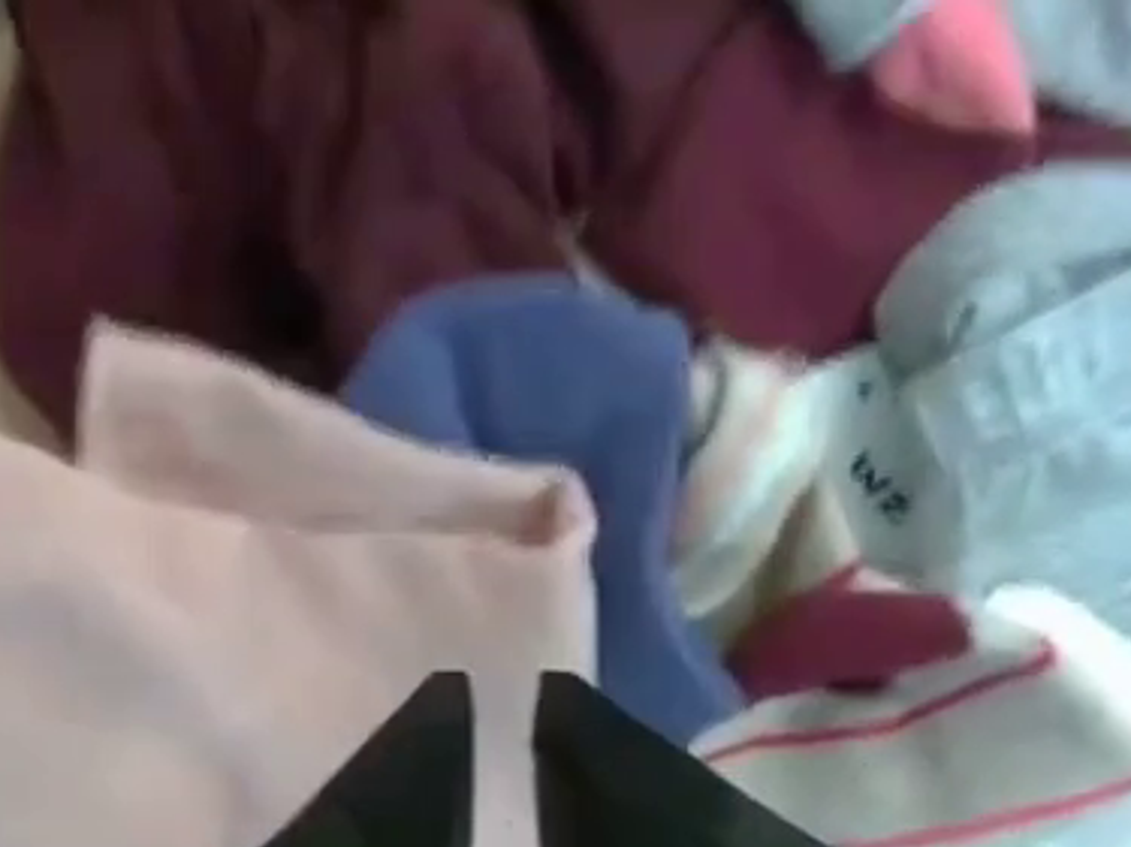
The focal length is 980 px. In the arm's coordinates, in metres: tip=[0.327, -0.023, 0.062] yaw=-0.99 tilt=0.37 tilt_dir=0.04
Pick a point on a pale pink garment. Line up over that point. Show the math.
Pale pink garment: pixel (119, 664)
Going straight down, the gripper lands at: (423, 658)
Gap right in the picture: about -0.049 m
Gap up in the picture: about 0.000 m
Picture right, in the arm's axes = (cos(yaw), sin(yaw)) = (cos(-0.99), sin(-0.99)) = (0.549, -0.836)
Picture up, in the arm's axes = (-sin(yaw), cos(yaw)) = (0.836, 0.549)
Move = gap right * picture right + gap up * picture up = -0.049 * (0.549, -0.836) + 0.000 * (0.836, 0.549) = (-0.027, 0.041) m
Goal = tip + move = (0.327, -0.023) + (-0.027, 0.041) = (0.300, 0.018) m
Distance to move = sqrt((-0.027)^2 + 0.041^2) = 0.049 m
Already lined up (within 0.02 m)? 0.049 >= 0.02, so no
